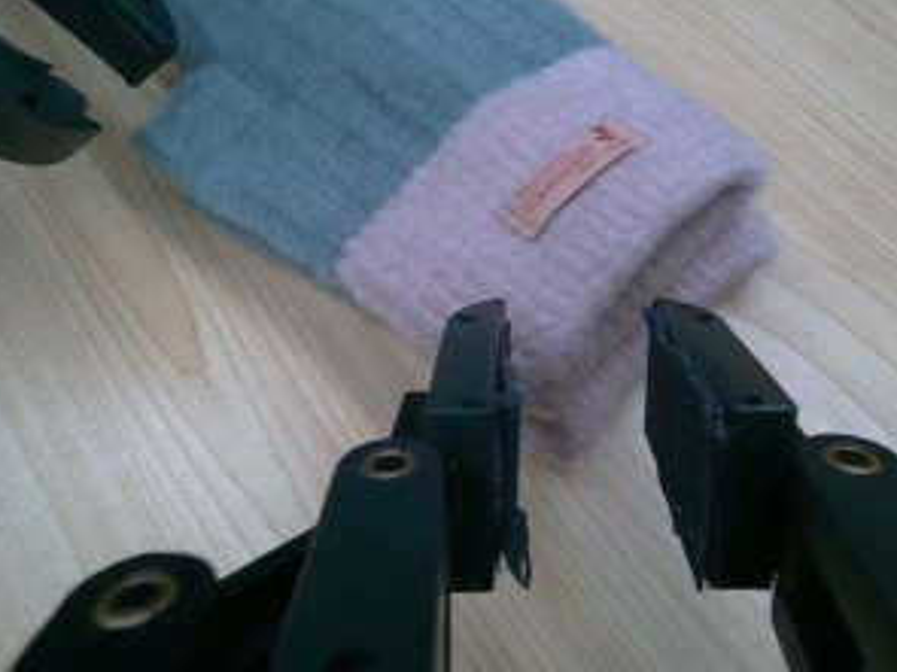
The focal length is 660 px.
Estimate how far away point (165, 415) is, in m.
0.145
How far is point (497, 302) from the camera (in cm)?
11.6
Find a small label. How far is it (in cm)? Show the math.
Pixel: (609, 141)
Opposite edges: (511, 224), (625, 127)
Span in pixels = sqrt((625 - 511)^2 + (224 - 127)^2) = 150 px
Real span ≈ 3.0 cm
Distance = focal length * real span / span in pixels = 660 * 3.0 / 150 = 13.2 cm
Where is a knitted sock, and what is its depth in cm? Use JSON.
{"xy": [402, 92], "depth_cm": 15.1}
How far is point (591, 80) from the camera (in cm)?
13.8
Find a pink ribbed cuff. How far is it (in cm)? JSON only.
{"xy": [658, 235], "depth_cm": 12.1}
